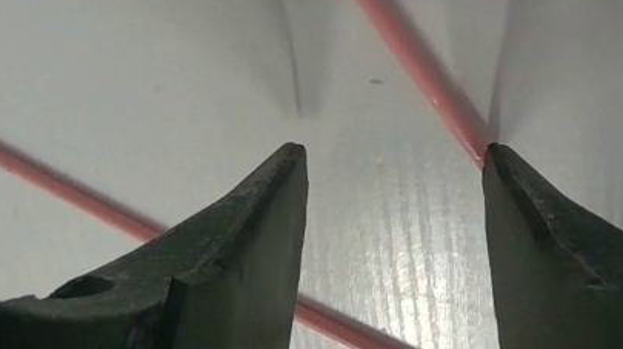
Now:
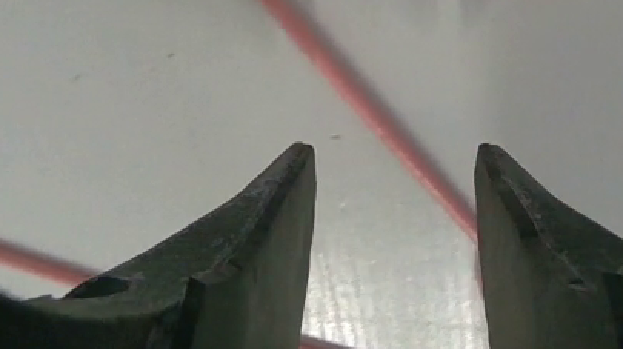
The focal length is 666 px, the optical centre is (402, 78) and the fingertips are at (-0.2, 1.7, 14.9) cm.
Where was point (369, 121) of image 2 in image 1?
[412, 69]
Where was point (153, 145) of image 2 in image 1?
[176, 67]
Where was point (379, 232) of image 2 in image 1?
[417, 197]
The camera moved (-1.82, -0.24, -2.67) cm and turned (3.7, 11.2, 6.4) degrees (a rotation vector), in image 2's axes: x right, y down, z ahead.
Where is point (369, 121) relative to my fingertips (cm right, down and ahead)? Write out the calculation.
Match in image 1: (412, 69)
Lens distortion: small
Without the rotation = (412, 69) rotated by (-3.7, -11.2, -6.4) degrees = (282, 119)
Disparity in x = 282 − 369 = -87 px
Pixels from centre = 282 − 402 = -120 px
Depth = (focal length × move right − pixels from centre × move ahead) ÷ disparity = (666 × (-1.82) − (-120) × (-2.67)) ÷ (-87) = (-1212.12 − 320.4) ÷ (-87) = -1532.52 ÷ (-87) = 17.6 cm
Right of the camera = (x − centre x) × depth ÷ focal length = (369 − 402) × 17.6 ÷ 666 = -0.9 cm
Down from the camera = (y − centre y) × depth ÷ focal length = (121 − 78) × 17.6 ÷ 666 = 1.1 cm
Offset = (right, down, depth) − fingertips = (-0.9, 1.1, 17.6) − (-0.2, 1.7, 14.9) = (-0.7, -0.6, 2.7) cm
Is that point where the fingertips would close? no
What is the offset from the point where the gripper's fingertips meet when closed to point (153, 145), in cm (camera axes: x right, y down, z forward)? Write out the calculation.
Match in image 1: (176, 67)
Lens distortion: small
Without the rotation = (176, 67) rotated by (-3.7, -11.2, -6.4) degrees = (21, 147)
Disparity in x = 21 − 153 = -132 px
Pixels from centre = 21 − 402 = -381 px
Depth = (focal length × move right − pixels from centre × move ahead) ÷ disparity = (666 × (-1.82) − (-381) × (-2.67)) ÷ (-132) = (-1212.12 − 1017.27) ÷ (-132) = -2229.39 ÷ (-132) = 16.9 cm
Right of the camera = (x − centre x) × depth ÷ focal length = (153 − 402) × 16.9 ÷ 666 = -6.3 cm
Down from the camera = (y − centre y) × depth ÷ focal length = (145 − 78) × 16.9 ÷ 666 = 1.7 cm
Offset = (right, down, depth) − fingertips = (-6.3, 1.7, 16.9) − (-0.2, 1.7, 14.9) = (-6.1, 0.0, 2.0) cm
Is that point where the fingertips would close? no
